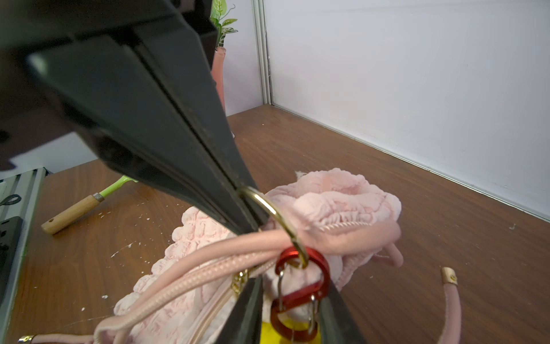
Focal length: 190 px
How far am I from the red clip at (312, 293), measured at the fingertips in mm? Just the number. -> 18
